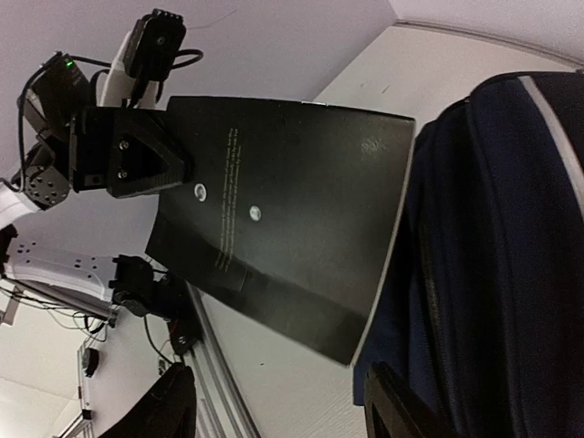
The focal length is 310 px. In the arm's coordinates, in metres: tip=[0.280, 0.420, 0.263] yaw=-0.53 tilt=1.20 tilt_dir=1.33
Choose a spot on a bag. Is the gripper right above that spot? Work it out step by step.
Bag: pixel (509, 155)
Where the gripper would land: (440, 392)
Error right in the image ≈ 0.103 m
Error up in the image ≈ 0.087 m
Image right, in the arm's axes = (cos(yaw), sin(yaw)) = (cos(-0.53), sin(-0.53)) = (0.863, -0.506)
Image up, in the arm's axes = (-sin(yaw), cos(yaw)) = (0.506, 0.863)
Move = error right * image right + error up * image up = 0.103 * (0.863, -0.506) + 0.087 * (0.506, 0.863) = (0.133, 0.023) m
New position = tip + move = (0.280, 0.420) + (0.133, 0.023) = (0.413, 0.443) m
Distance to move = sqrt(0.133^2 + 0.023^2) = 0.135 m
Lined up (within 0.02 m)? 0.135 >= 0.02, so no
